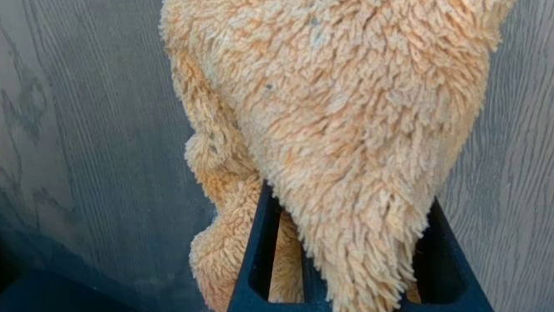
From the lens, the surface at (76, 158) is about 47.9cm away.
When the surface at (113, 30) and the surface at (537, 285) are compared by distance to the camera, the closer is the surface at (113, 30).
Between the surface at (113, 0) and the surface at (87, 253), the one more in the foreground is the surface at (113, 0).
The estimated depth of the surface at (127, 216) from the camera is 50.4cm.
